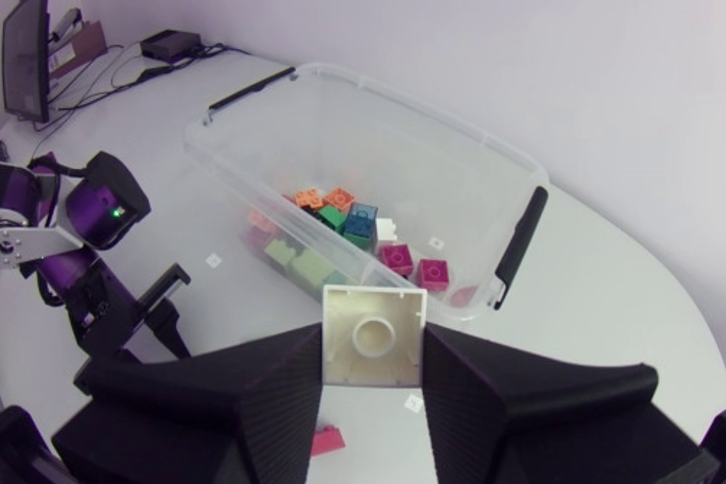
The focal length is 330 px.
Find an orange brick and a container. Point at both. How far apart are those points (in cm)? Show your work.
Orange brick: pixel (339, 197), depth ≈ 41.8 cm
Container: pixel (321, 130), depth ≈ 38.0 cm
Offset in the image plane ≈ 8.0 cm
Depth offset = 41.8 - 38.0 = 3.8 cm
Distance = √(offset in the image plane² + depth offset²) = √(8.0² + 3.8²) = 8.9 cm
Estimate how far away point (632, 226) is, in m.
0.49
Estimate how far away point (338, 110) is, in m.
0.35
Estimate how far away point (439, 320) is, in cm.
17.0
